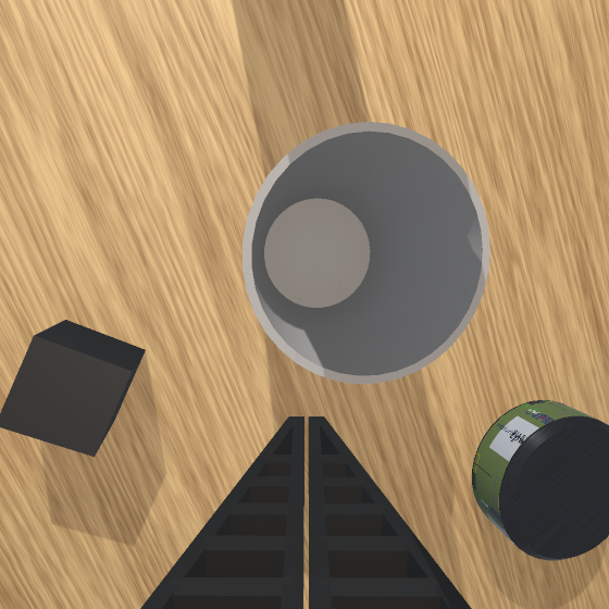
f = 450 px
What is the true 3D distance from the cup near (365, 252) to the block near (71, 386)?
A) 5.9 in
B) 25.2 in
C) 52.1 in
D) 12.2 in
A
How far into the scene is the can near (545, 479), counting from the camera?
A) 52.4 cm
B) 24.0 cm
B
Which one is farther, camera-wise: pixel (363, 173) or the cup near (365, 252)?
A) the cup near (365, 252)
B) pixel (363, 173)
A
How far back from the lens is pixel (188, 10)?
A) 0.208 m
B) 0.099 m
A
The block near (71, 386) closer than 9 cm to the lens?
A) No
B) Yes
A
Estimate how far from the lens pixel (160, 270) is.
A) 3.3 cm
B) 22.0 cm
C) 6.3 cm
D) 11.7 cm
B
